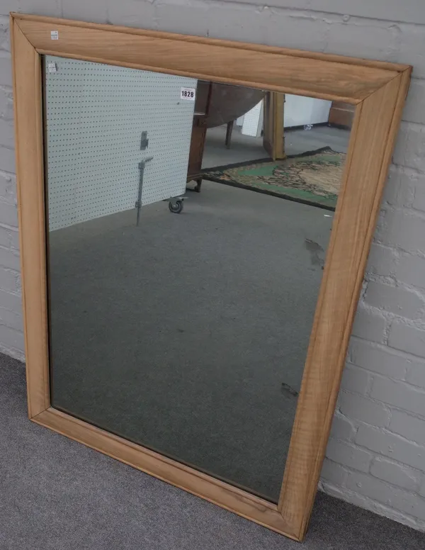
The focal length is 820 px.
1. how long is the mirror glass at pixel x=185, y=258
0.88 meters
2. How far does the camera sit from the moulded wood frame at pixel x=340, y=254?
1.64 meters
3. If I'm looking through this camera, how far away is the mirror glass at pixel x=185, y=258?
1.83 meters
4. the moulded wood frame at pixel x=340, y=254 how wide
0.75 meters
5. The mirror glass at pixel x=185, y=258 width?
0.62 meters
